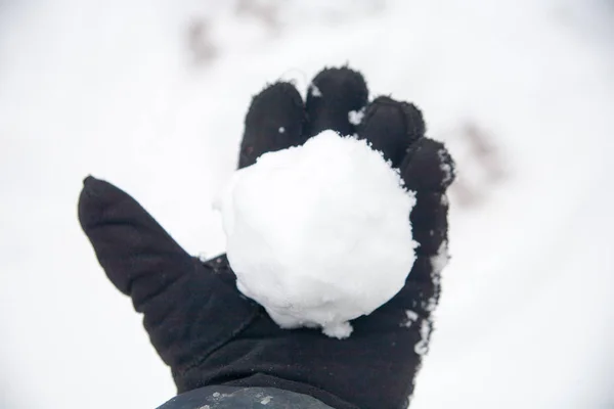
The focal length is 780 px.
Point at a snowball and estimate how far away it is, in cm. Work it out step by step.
Pixel: (319, 233)
Edges: (305, 143), (338, 337)
Size in the image = √((338 - 305)² + (337 - 143)²) = 197 px
Actual size ≈ 8.2 cm
Depth = focal length × actual size / size in the image = 780 × 8.2 / 197 = 32.5 cm
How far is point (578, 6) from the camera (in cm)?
40.8
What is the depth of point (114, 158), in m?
0.420
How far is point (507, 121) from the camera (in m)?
0.409
